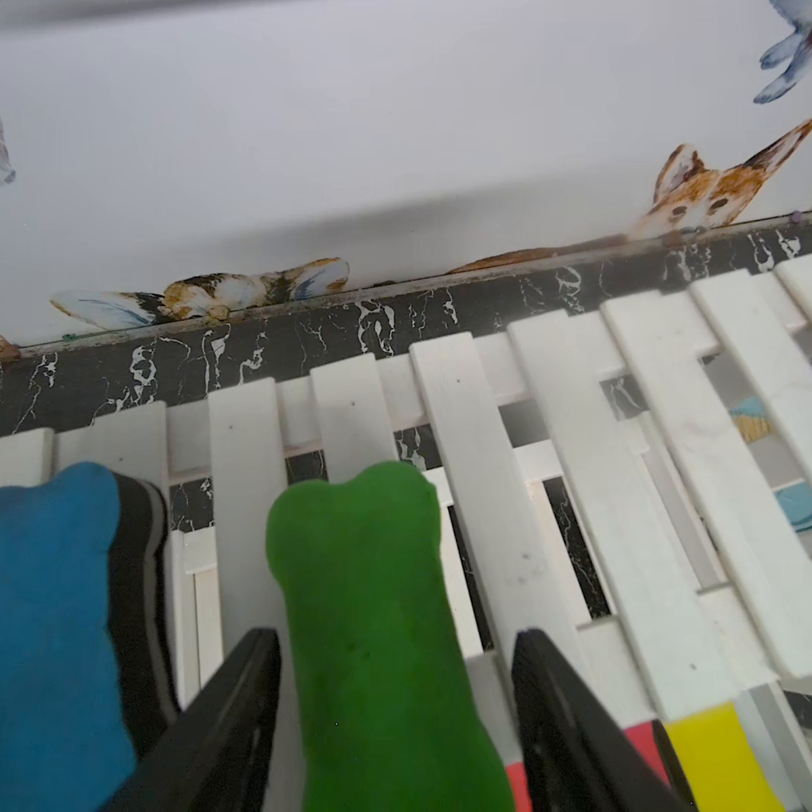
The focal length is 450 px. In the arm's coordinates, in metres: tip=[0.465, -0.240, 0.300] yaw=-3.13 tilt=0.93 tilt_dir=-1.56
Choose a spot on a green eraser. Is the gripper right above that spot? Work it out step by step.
Green eraser: pixel (369, 618)
Spot straight below the gripper: (400, 653)
Error right in the picture ≈ -0.006 m
Error up in the picture ≈ 0.006 m
Picture right, in the arm's axes = (cos(yaw), sin(yaw)) = (cos(-3.13), sin(-3.13)) = (-1.000, -0.012)
Picture up, in the arm's axes = (-sin(yaw), cos(yaw)) = (0.012, -1.000)
Move = error right × picture right + error up × picture up = -0.006 × (-1.000, -0.012) + 0.006 × (0.012, -1.000) = (0.006, -0.006) m
Target = tip + move = (0.465, -0.240) + (0.006, -0.006) = (0.471, -0.246) m
Distance to move = √(0.006² + (-0.006)²) = 0.008 m
Lined up (within 0.02 m)? 0.008 < 0.02, so yes
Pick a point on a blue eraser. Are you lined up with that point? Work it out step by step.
Blue eraser: pixel (31, 618)
Spot straight below the gripper: (400, 653)
Error right in the picture ≈ -0.072 m
Error up in the picture ≈ 0.006 m
Picture right, in the arm's axes = (cos(yaw), sin(yaw)) = (cos(-3.13), sin(-3.13)) = (-1.000, -0.012)
Picture up, in the arm's axes = (-sin(yaw), cos(yaw)) = (0.012, -1.000)
Move = error right × picture right + error up × picture up = -0.072 × (-1.000, -0.012) + 0.006 × (0.012, -1.000) = (0.072, -0.005) m
Target = tip + move = (0.465, -0.240) + (0.072, -0.005) = (0.537, -0.245) m
Distance to move = √(0.072² + (-0.005)²) = 0.072 m
Lined up (within 0.02 m)? 0.072 ≥ 0.02, so no
